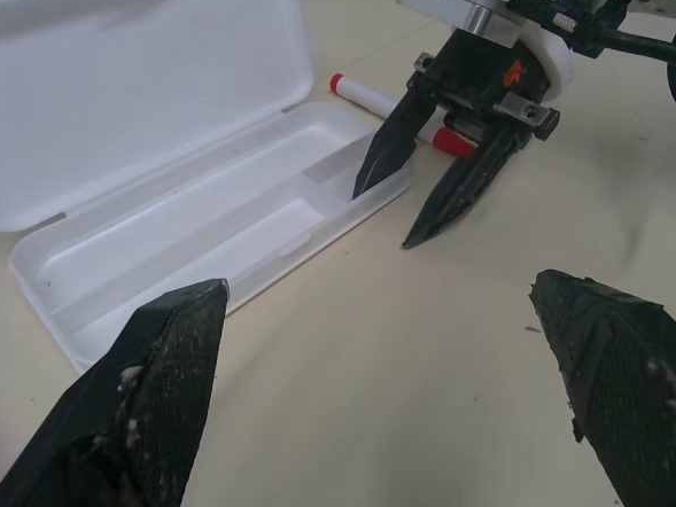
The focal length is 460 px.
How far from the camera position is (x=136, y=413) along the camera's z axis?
0.061 meters

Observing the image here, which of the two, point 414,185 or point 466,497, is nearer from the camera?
point 466,497

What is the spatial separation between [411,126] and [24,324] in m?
0.208

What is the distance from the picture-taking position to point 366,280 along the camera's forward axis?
8.67 inches

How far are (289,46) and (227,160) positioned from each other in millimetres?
96

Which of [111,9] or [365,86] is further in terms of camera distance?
[365,86]

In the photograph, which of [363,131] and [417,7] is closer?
[417,7]

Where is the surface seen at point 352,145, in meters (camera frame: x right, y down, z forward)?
(0.009, -0.067, 0.280)

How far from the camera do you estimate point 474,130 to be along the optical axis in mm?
224

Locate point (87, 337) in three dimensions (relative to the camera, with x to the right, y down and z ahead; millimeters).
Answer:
(-109, 37, 198)

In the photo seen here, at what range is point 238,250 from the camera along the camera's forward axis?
9.11 inches

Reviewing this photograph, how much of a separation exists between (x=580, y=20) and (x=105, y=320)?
0.225 m

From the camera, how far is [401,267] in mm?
225

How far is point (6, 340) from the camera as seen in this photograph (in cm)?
19.7

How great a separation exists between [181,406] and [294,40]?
0.960ft

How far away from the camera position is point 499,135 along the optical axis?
8.43 inches

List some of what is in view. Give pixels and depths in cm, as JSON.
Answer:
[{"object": "red marker", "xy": [375, 95], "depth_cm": 31.7}]

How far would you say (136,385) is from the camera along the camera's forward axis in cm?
6.2
